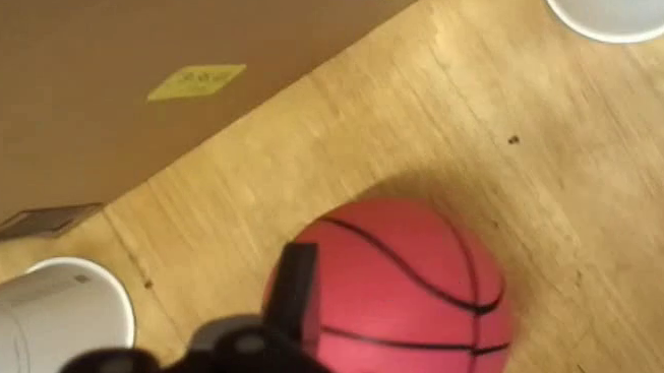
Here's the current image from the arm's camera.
What is the direct line distance between the surface at (28, 156) and the surface at (391, 100) (inches)? Round it. Reply in plain English.
Answer: The direct distance between the surface at (28, 156) and the surface at (391, 100) works out to 8 inches.
Between the surface at (117, 237) and the surface at (530, 97), what's the distance (inches)? Round it. Reply in plain English.
Answer: The actual distance between the surface at (117, 237) and the surface at (530, 97) is close to 10 inches.
Tell me the distance from the camera to the surface at (530, 97). (in inches) Round it. Reply in plain English.
Answer: Seen from the camera, the surface at (530, 97) lies at a depth of 16 inches.
What is the distance between the surface at (122, 61) and the surface at (121, 338), measured point to point (inches)? Round it. Reply in plain English.
Answer: A straight line from the surface at (122, 61) to the surface at (121, 338) would be 9 inches long.
quick check: the surface at (121, 338) or the surface at (28, 156) closer to cam? Reply in plain English.
Answer: Between the surface at (28, 156) and the surface at (121, 338), the nearer to the camera turns out to be the surface at (28, 156).
If you measured from the camera, would the surface at (391, 100) or the surface at (122, 61) be closer? Reply in plain English.
Answer: Between the surface at (391, 100) and the surface at (122, 61), the one closer to the camera is the surface at (122, 61).
